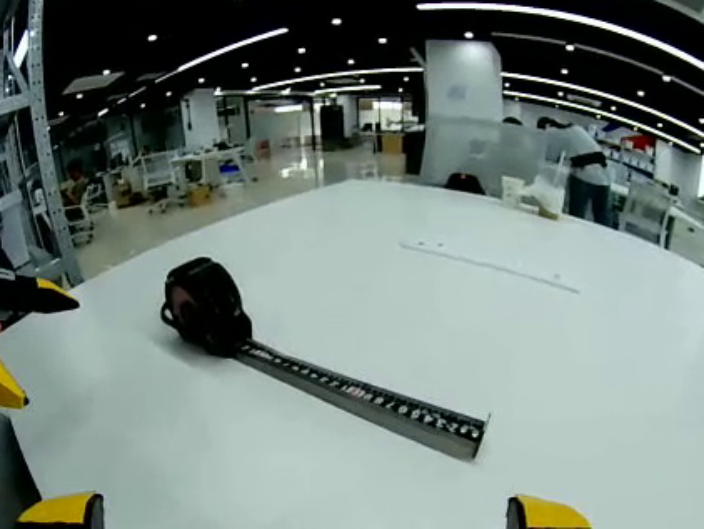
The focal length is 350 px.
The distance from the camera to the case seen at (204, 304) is 298 millimetres.
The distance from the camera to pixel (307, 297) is 414 millimetres.
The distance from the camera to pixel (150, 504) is 158 millimetres.
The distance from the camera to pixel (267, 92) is 5242 millimetres.
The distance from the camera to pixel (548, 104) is 5397 millimetres.
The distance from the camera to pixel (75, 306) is 229 millimetres.
